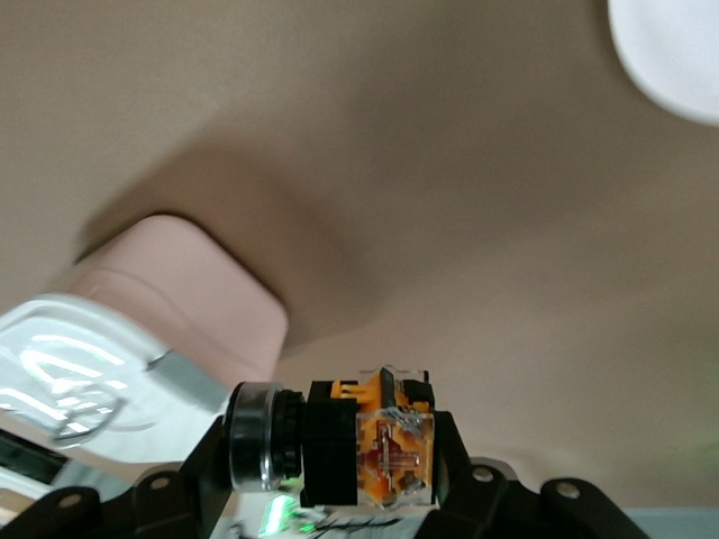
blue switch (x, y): not in the image
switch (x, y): 365,436
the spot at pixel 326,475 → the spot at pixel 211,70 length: 0.289 m
